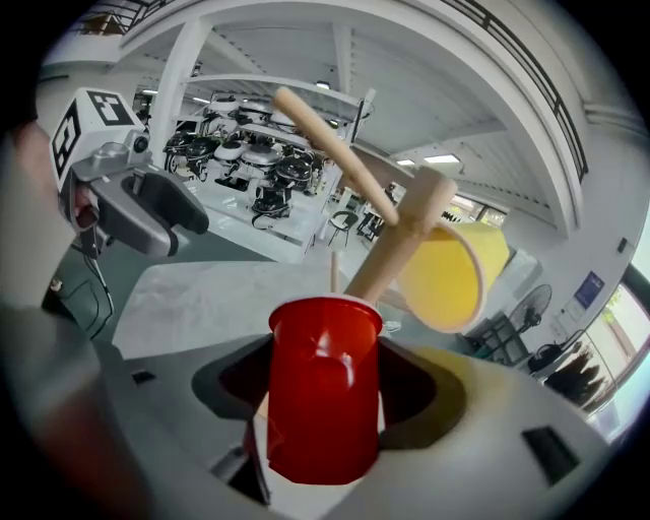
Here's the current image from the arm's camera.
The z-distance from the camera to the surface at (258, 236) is 1.997 meters.
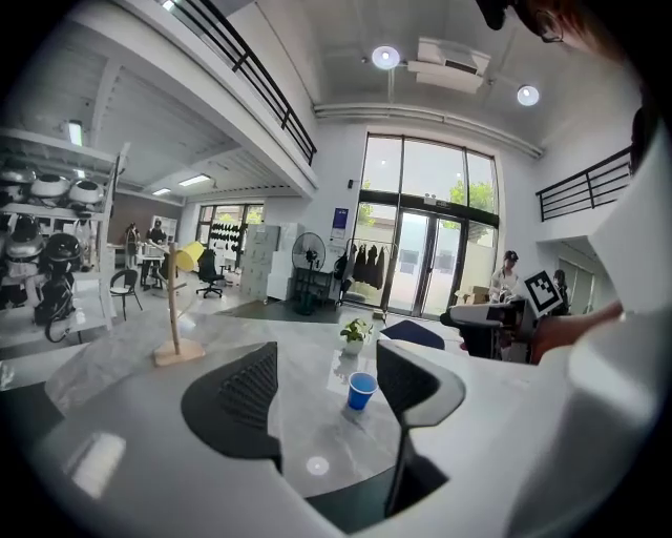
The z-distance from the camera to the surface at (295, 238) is 3.327 meters.
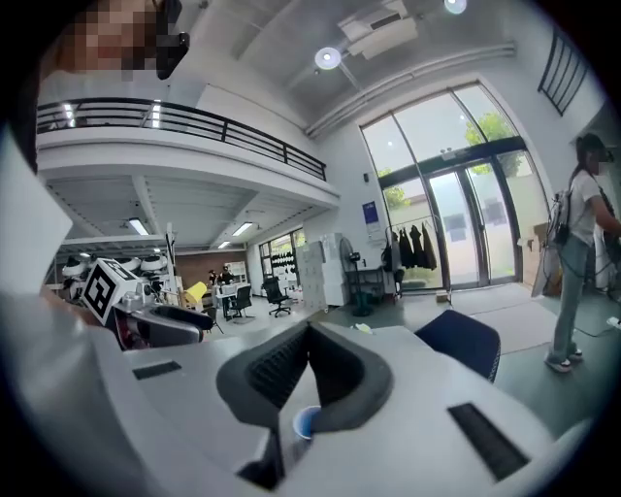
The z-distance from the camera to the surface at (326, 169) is 3.796 meters.
